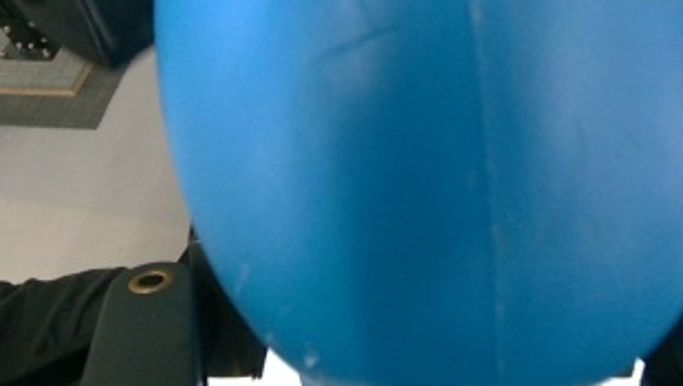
> Which object, pixel (x=413, y=243) or pixel (x=113, y=159), has more distance to the camera? Return JSON.
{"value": "pixel (x=113, y=159)"}
> what depth is pixel (x=146, y=250) at
Give it in feet. Round it. Return JSON.
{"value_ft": 4}
> Give me the range from the camera to pixel (x=82, y=126). Give it in feet. Round it. Return JSON.
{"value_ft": 4}
